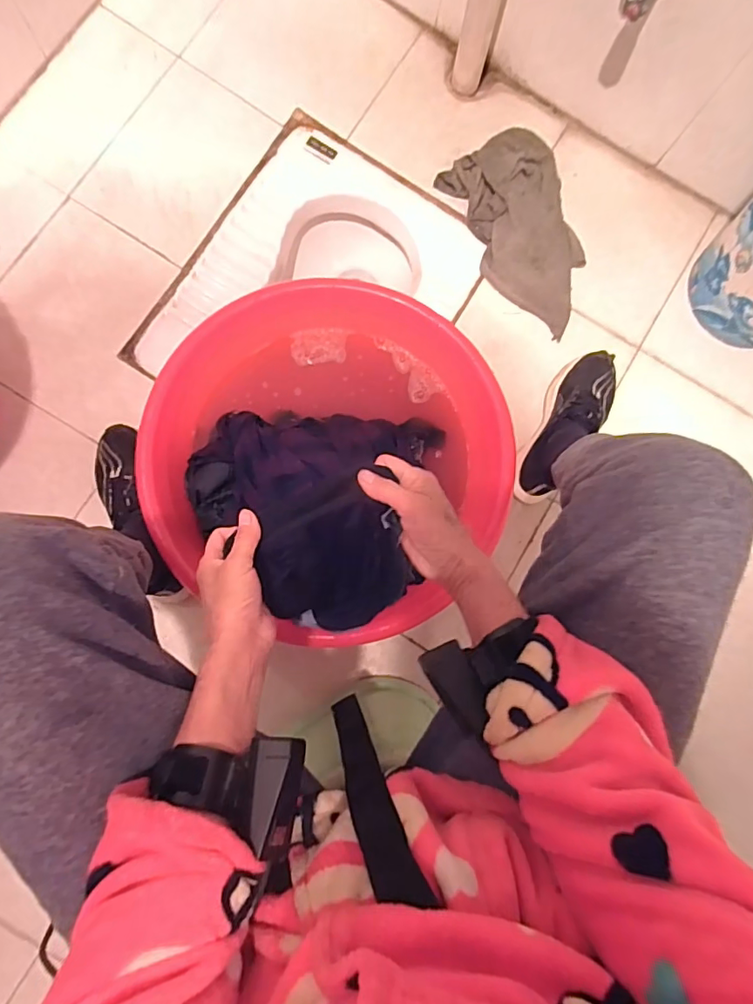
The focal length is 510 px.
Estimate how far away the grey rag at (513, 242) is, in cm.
85.5
